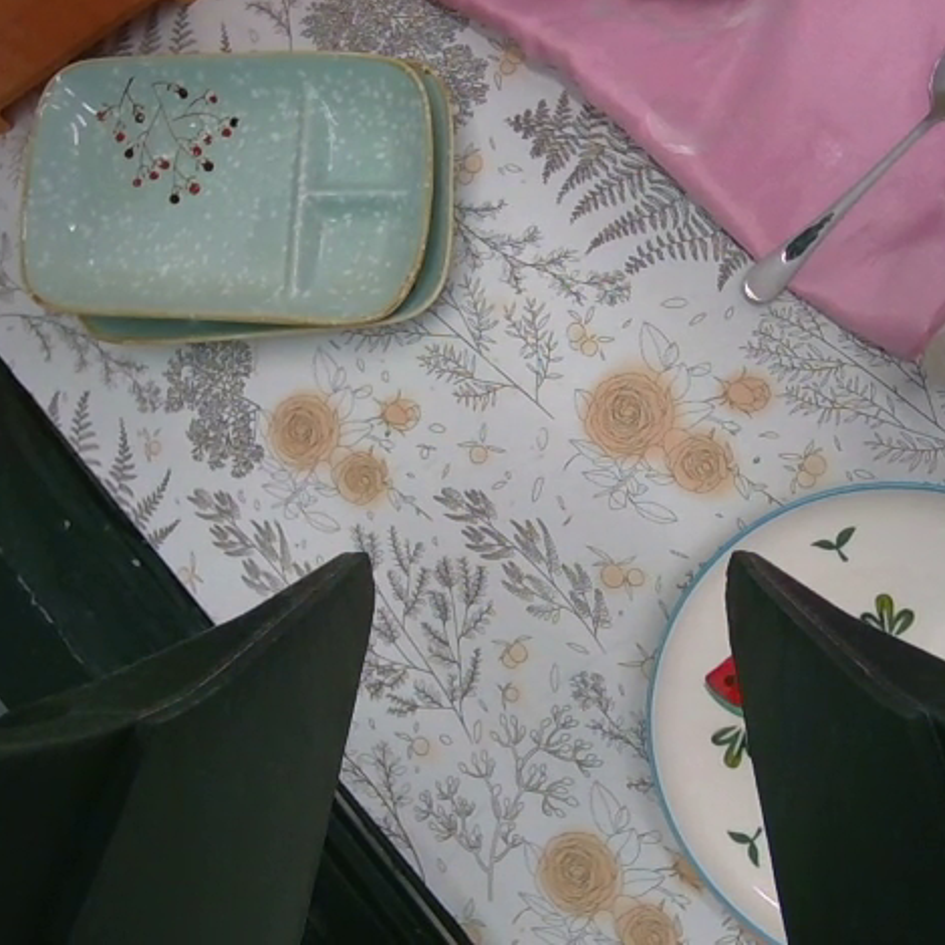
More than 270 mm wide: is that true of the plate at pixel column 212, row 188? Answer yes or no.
no
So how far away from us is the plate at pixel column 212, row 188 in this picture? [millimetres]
I'd say 406 mm.
